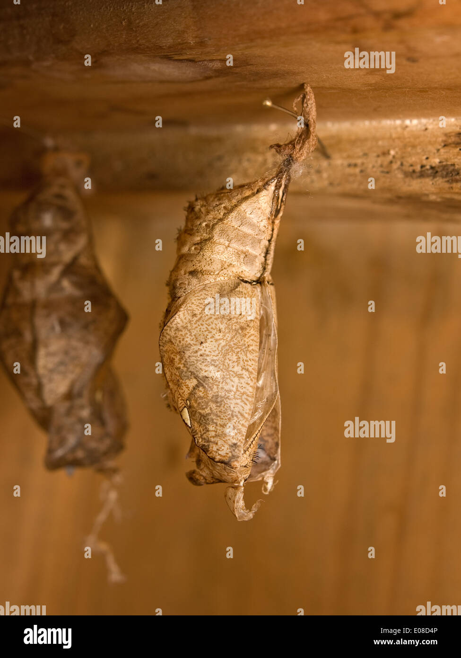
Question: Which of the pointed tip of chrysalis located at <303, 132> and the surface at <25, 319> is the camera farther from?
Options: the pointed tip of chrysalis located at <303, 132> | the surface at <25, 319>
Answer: the surface at <25, 319>

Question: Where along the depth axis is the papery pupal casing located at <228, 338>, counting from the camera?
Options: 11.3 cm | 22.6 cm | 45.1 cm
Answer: 11.3 cm

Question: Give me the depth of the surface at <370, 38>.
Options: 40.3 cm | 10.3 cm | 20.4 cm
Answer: 10.3 cm

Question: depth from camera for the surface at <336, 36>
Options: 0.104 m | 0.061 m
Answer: 0.104 m

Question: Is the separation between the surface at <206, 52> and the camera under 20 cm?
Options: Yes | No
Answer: Yes

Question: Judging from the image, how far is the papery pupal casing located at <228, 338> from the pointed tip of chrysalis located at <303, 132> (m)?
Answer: 0.026 m

